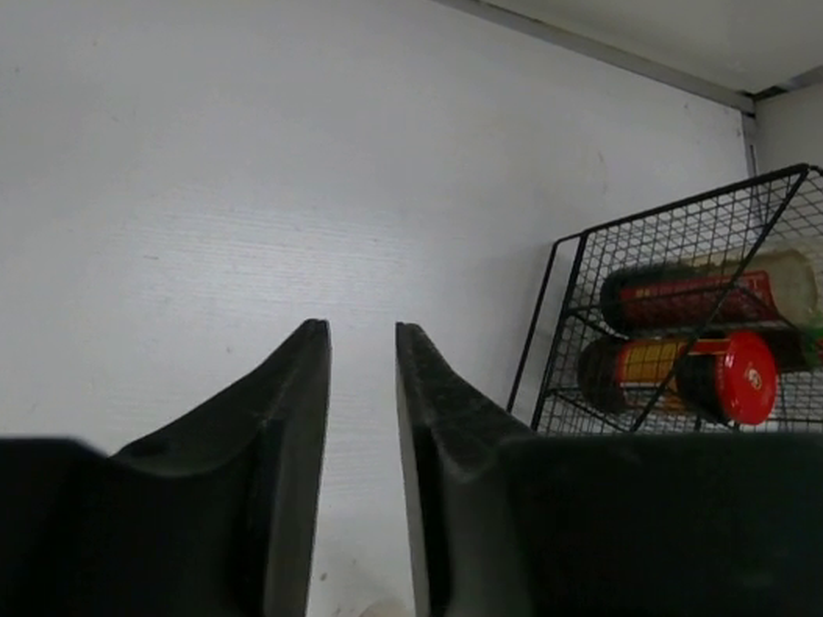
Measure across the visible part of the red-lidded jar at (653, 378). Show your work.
Real size ≈ 14.4 cm
Edges: (578, 378), (776, 378)
Apparent size = 776 - 578 = 198 px
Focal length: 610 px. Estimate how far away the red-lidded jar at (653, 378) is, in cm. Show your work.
Depth = focal length · real size / apparent size = 610 · 14.4 / 198 = 44.4 cm
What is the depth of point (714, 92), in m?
0.766
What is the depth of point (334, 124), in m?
0.495
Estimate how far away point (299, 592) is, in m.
0.117
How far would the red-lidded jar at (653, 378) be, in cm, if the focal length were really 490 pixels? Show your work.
Depth = focal length · real size / apparent size = 490 · 14.4 / 198 = 35.6 cm
